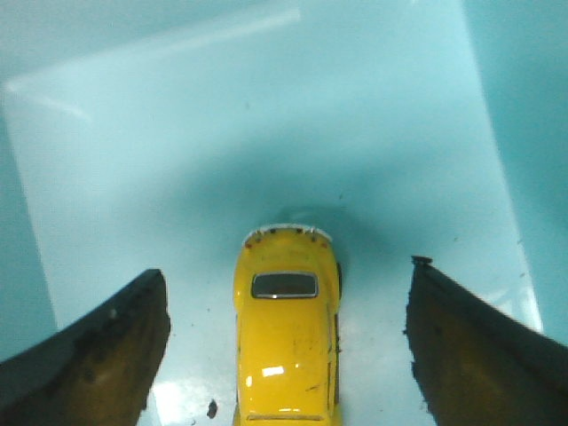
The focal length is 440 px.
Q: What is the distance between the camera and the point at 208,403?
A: From the viewpoint of this photo, the point at 208,403 is 20.3 centimeters away.
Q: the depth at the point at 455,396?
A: From the lens, the point at 455,396 is about 8.6 centimeters away.
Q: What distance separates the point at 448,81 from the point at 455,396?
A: The distance separating the point at 448,81 and the point at 455,396 is roughly 15.1 centimeters.
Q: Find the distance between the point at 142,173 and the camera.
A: The estimated depth of the point at 142,173 from the camera is 20.7 centimeters.
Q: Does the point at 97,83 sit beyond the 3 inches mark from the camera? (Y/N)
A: Y
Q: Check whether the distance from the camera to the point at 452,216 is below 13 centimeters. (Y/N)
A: N
